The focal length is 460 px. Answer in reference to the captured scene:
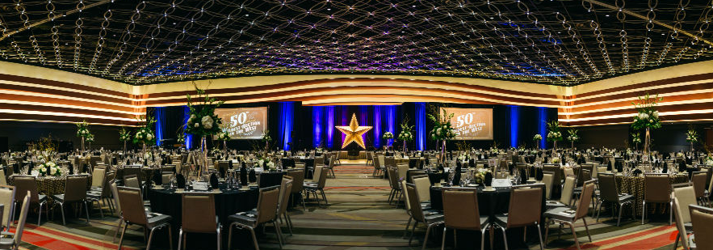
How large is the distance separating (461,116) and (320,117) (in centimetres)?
710

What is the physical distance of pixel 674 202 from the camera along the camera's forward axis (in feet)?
12.4

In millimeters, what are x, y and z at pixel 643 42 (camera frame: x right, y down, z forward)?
(9561, -2746, 15599)

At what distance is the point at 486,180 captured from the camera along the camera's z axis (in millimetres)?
5366

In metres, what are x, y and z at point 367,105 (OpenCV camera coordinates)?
(0.56, -0.96, 23.19)

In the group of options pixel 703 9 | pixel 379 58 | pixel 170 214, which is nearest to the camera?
pixel 170 214

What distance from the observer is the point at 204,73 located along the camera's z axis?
76.2ft

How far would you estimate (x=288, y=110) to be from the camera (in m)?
23.0

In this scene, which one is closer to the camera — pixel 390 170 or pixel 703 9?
pixel 390 170

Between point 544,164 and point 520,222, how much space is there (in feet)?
17.6

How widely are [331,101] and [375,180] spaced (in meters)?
10.9

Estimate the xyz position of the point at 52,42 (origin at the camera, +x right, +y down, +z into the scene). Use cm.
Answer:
(-1037, -281, 1584)

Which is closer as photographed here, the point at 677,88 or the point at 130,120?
the point at 677,88

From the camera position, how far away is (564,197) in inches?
236

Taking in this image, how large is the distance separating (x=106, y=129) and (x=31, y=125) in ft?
13.7

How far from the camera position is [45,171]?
6.80m

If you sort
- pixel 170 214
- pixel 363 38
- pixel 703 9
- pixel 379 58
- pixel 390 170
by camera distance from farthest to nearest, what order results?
pixel 379 58
pixel 363 38
pixel 703 9
pixel 390 170
pixel 170 214

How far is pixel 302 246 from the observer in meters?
5.37

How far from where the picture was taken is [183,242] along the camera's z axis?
16.4ft

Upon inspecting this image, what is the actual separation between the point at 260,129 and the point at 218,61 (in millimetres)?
4693

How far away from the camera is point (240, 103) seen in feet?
78.8

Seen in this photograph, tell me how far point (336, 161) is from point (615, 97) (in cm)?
1480
